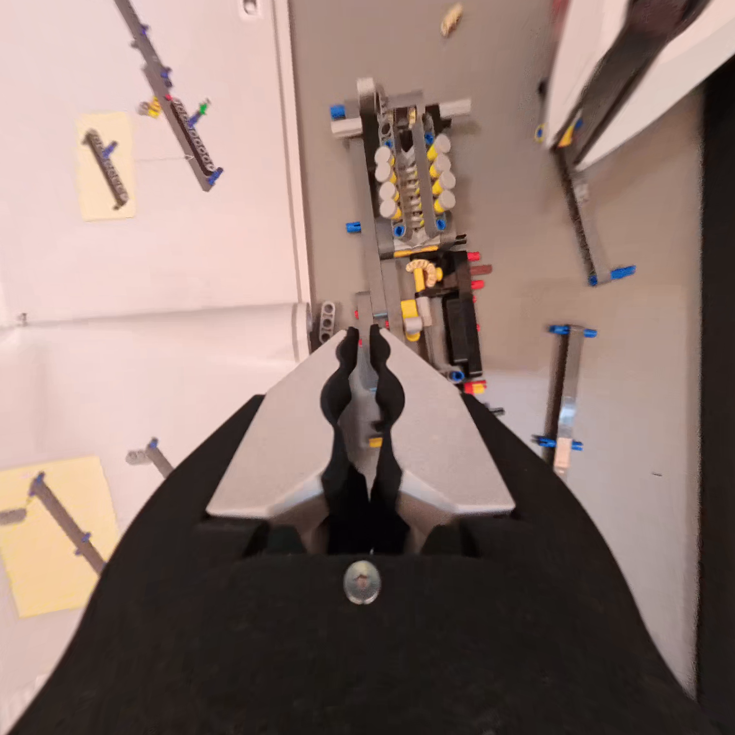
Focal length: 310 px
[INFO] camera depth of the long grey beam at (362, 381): 6.8in
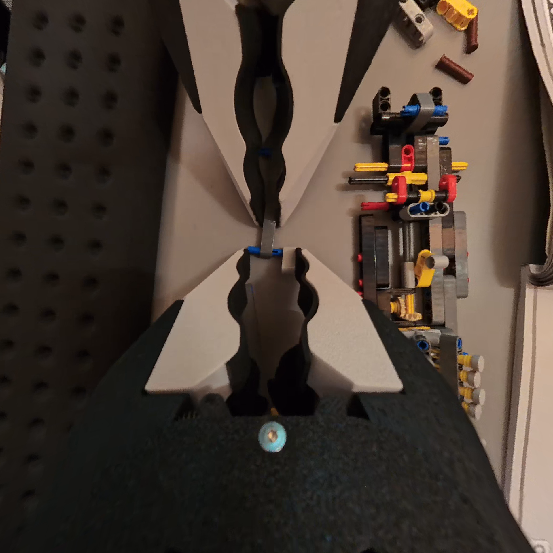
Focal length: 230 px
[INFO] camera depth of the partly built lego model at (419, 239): 5.9in
